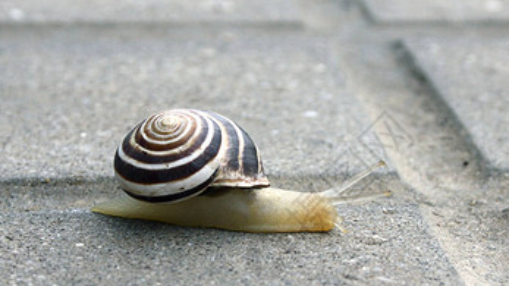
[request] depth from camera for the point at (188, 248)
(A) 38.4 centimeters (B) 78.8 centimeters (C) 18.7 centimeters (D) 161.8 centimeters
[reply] (C)
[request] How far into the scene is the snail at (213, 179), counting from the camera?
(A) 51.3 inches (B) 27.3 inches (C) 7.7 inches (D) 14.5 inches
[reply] (C)
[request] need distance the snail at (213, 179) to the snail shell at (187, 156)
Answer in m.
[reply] 0.006 meters.
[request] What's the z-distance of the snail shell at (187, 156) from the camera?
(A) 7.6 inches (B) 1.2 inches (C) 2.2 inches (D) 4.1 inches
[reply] (A)
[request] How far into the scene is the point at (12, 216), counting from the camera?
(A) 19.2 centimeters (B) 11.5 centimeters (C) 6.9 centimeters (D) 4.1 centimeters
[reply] (A)
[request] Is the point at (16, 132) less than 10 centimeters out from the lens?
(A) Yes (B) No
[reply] (B)
